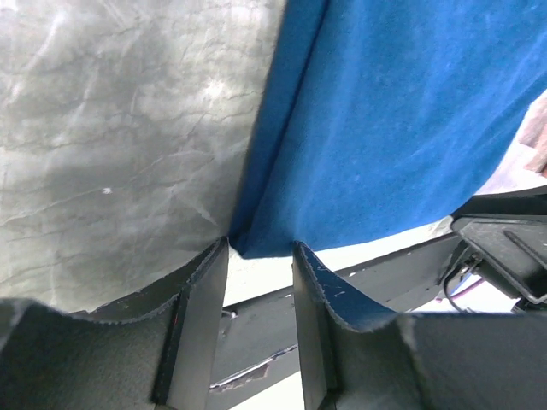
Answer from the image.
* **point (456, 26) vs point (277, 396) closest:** Point (456, 26)
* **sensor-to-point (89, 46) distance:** 3.2 inches
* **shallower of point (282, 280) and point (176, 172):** Point (176, 172)
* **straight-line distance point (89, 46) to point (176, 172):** 1.8 inches
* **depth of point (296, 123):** 4.9 inches
